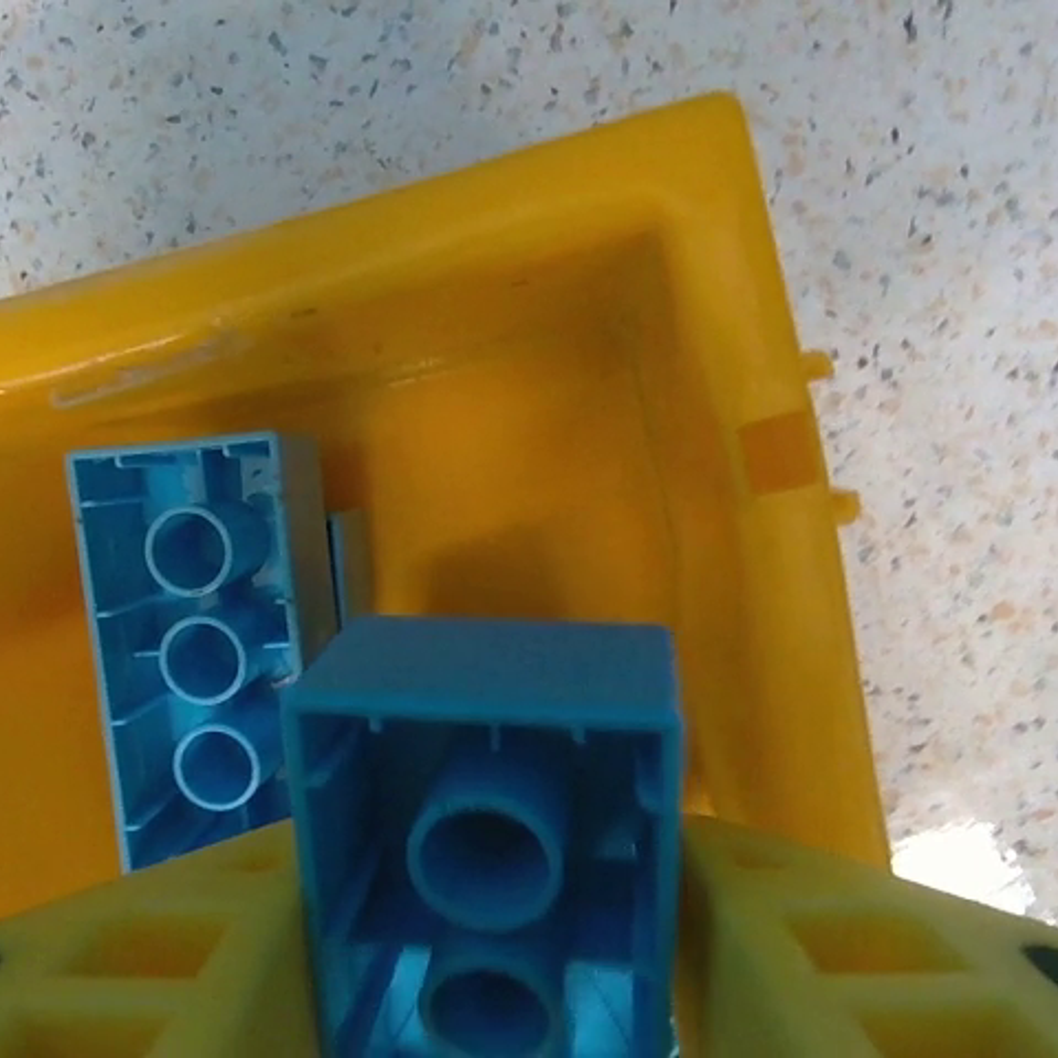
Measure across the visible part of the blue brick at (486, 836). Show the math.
True span ≈ 3.2 cm
Edge pixels: (298, 836), (677, 836)
Apparent span = 677 - 298 = 379 px
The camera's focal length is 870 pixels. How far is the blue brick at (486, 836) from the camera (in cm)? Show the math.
Depth = focal length · true span / apparent span = 870 · 3.2 / 379 = 7.3 cm
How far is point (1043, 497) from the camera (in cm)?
15.4
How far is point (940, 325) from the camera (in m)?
0.153
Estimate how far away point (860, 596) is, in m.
0.159
